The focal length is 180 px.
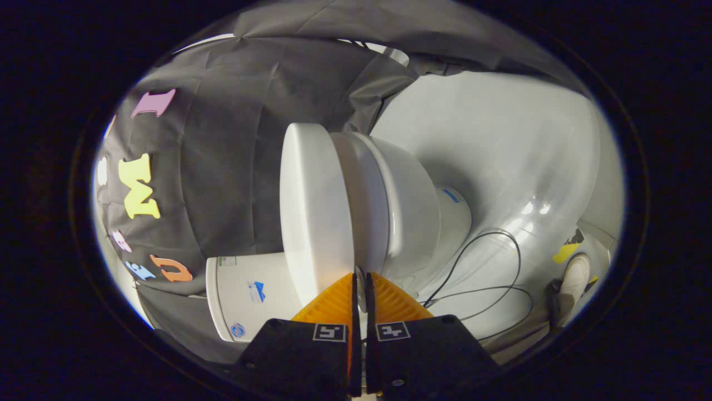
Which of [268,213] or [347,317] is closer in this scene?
[347,317]

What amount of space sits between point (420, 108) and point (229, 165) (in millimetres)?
888

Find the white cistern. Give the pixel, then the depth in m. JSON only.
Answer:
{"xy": [250, 295], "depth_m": 0.369}

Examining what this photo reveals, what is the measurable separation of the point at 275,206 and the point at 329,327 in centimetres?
103.1

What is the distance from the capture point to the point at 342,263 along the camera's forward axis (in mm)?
127

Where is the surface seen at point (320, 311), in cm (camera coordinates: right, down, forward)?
(-2.5, 7.5, 8.6)

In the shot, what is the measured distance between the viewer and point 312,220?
120 mm

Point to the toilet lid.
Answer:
[314,206]

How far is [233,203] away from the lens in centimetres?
80.1

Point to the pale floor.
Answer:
(511, 150)

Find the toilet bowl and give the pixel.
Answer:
(411, 206)

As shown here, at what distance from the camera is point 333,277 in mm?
127

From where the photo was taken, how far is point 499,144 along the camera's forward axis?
0.33 m

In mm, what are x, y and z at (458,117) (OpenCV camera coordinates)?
(292, -292, 420)

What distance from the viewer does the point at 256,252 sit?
1061 mm

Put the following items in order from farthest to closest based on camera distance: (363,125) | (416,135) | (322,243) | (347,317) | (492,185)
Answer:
(363,125) → (416,135) → (492,185) → (322,243) → (347,317)

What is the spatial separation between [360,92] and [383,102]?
121 millimetres

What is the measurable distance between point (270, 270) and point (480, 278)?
23.89 inches

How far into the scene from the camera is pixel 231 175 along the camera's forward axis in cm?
71.5

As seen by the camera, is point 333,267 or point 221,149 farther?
point 221,149

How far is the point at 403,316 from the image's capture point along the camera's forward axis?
79 mm
